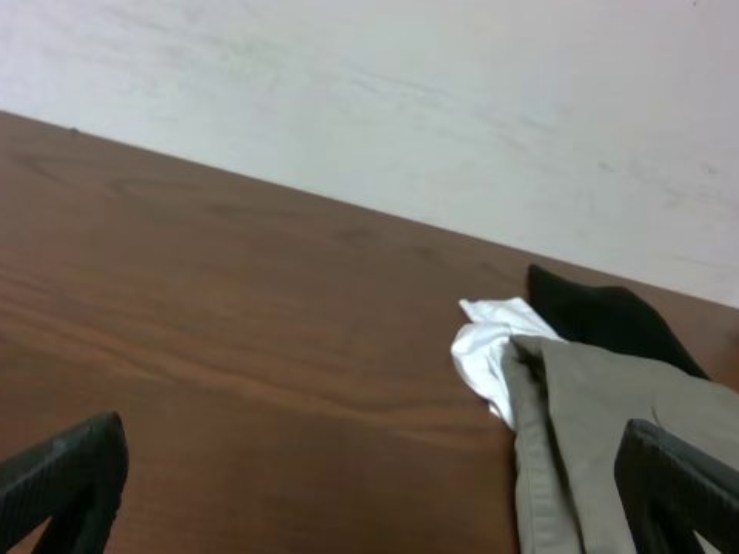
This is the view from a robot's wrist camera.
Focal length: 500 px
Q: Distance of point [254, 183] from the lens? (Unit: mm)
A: 594 mm
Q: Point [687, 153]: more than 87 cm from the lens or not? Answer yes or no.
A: no
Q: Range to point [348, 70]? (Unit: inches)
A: 21.4 in
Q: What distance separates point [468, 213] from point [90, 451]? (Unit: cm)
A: 57.5 cm
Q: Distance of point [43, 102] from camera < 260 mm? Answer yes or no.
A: no
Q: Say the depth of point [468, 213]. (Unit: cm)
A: 62.1 cm
